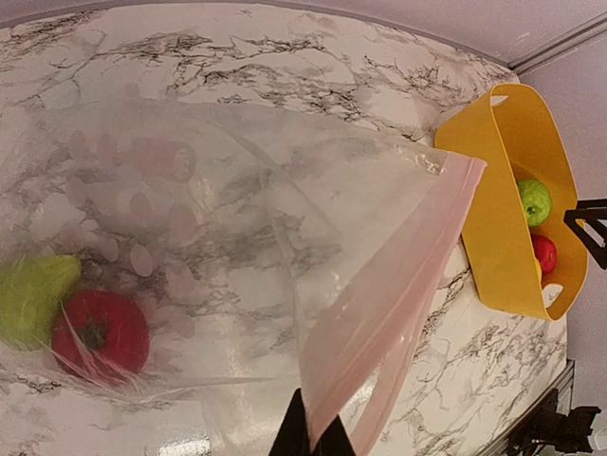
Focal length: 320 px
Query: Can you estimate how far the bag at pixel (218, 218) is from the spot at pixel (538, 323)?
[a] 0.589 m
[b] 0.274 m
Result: [a]
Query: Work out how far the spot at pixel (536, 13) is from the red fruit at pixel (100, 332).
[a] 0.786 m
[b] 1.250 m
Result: [a]
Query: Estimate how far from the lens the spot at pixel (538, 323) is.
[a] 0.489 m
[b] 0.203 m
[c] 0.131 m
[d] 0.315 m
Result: [a]
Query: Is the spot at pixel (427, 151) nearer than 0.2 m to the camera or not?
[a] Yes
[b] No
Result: [b]
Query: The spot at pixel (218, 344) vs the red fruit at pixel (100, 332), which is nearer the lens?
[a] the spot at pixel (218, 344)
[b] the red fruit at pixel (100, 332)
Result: [b]
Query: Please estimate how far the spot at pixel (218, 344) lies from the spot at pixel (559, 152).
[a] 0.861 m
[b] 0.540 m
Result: [b]
